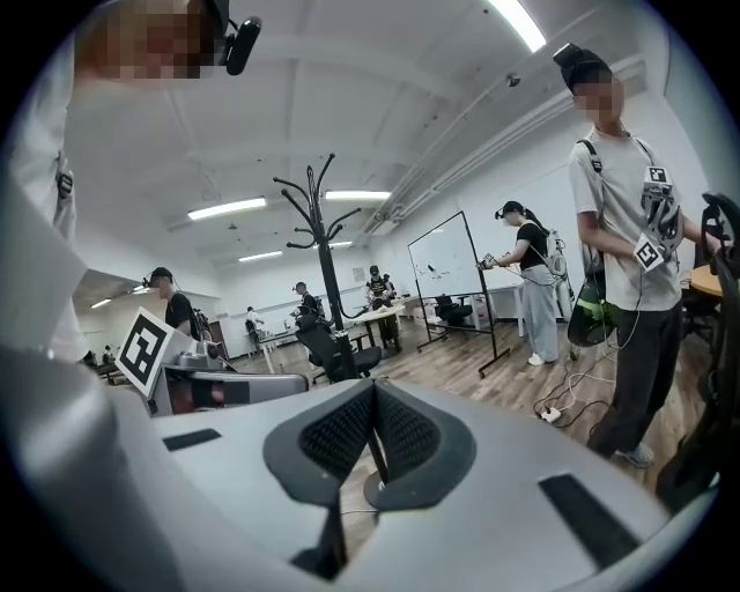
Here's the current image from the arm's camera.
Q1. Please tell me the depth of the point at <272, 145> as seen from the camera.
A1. The point at <272, 145> sits about 2.1 m away.

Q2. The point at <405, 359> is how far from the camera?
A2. It's about 2.6 m away.

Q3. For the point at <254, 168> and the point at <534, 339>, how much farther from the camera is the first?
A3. The point at <254, 168> is 0.9 m farther back.

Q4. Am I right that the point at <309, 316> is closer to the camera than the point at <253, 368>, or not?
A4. Yes

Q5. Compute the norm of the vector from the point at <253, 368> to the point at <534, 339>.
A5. Best guess: 5.3 m.

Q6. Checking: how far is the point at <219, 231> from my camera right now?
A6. Close to 3.5 m.

